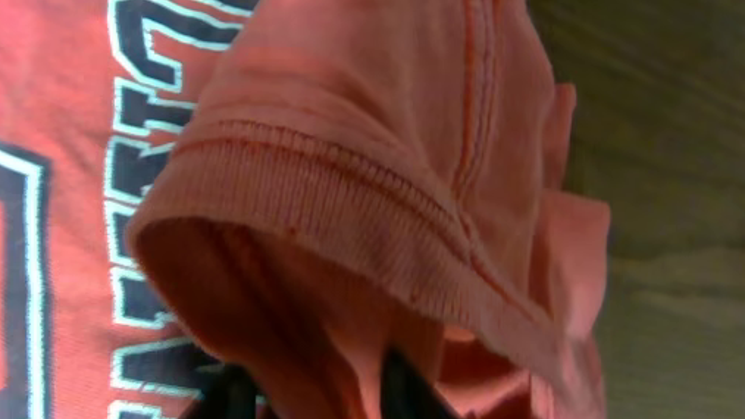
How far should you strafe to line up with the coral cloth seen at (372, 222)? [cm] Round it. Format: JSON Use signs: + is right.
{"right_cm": 1}
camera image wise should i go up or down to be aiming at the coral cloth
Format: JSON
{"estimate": "up"}
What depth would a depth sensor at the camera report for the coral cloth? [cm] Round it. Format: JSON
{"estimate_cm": 8}
